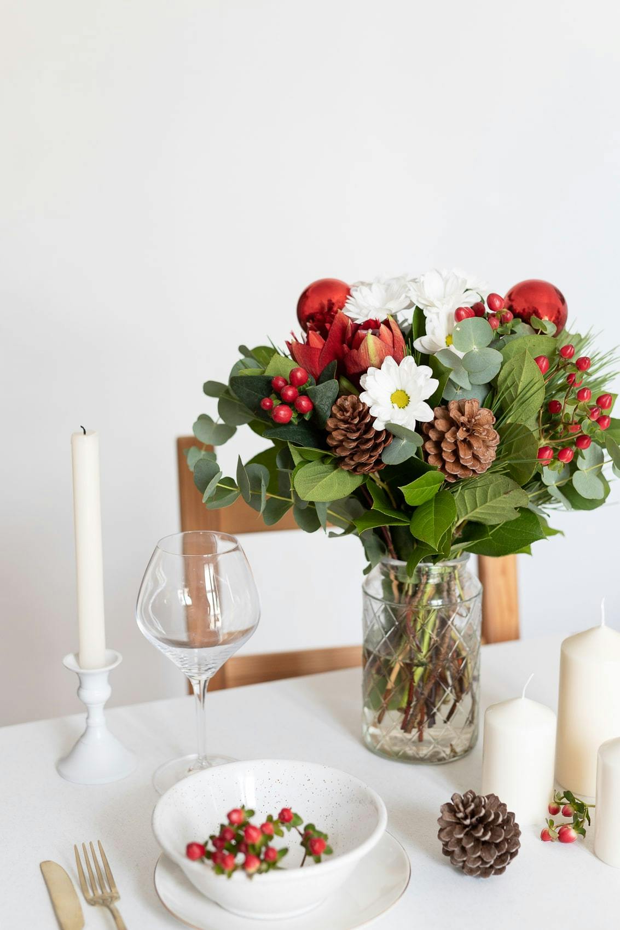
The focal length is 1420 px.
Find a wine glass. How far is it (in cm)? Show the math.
Position in the image: (197, 620)
Endpoints: (188, 774), (203, 530)
Size in the image = √((203 − 188)² + (774 − 530)²) = 244 px
True size ≈ 19.3 cm
Depth = focal length × true size / size in the image = 1420 × 19.3 / 244 = 112.3 cm
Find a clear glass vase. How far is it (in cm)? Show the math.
Position in the image: (422, 660)
Endpoints: (418, 762), (423, 563)
Size in the image = √((423 − 418)² + (762 − 563)²) = 199 px
True size ≈ 16.9 cm
Depth = focal length × true size / size in the image = 1420 × 16.9 / 199 = 120.6 cm
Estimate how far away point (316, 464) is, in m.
1.116
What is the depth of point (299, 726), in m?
1.287
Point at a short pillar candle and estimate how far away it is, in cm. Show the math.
Position in the image: (520, 756)
Endpoints: (523, 689), (523, 825)
Size in the image = 825 − 689 = 136 px
True size ≈ 10.5 cm
Depth = focal length × true size / size in the image = 1420 × 10.5 / 136 = 109.6 cm
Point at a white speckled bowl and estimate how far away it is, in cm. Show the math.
Position in the image: (264, 798)
Endpoints: (152, 827), (383, 831)
Size in the image = √((383 − 152)² + (831 − 827)²) = 231 px
True size ≈ 16.8 cm
Depth = focal length × true size / size in the image = 1420 × 16.8 / 231 = 103.3 cm
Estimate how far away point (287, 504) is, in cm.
121.8
